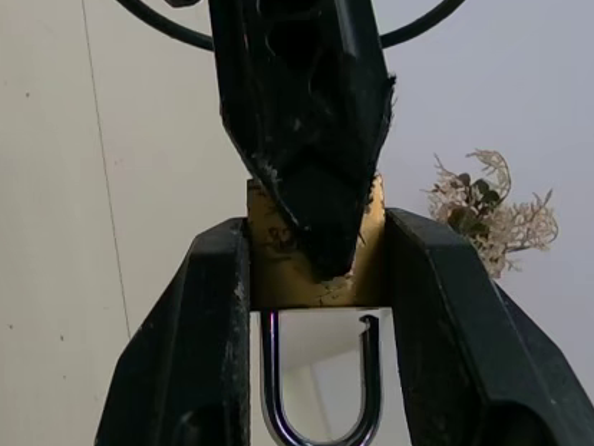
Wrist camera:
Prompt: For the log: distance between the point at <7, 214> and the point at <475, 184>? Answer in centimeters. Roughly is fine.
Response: Roughly 52 centimeters.

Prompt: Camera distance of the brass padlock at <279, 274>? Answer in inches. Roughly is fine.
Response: Roughly 4 inches.

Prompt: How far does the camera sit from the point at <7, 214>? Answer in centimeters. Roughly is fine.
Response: Roughly 27 centimeters.

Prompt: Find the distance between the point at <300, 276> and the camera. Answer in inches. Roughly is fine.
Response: Roughly 3 inches.

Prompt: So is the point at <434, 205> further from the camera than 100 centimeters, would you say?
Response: No.

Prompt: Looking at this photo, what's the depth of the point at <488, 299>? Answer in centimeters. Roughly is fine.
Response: Roughly 7 centimeters.

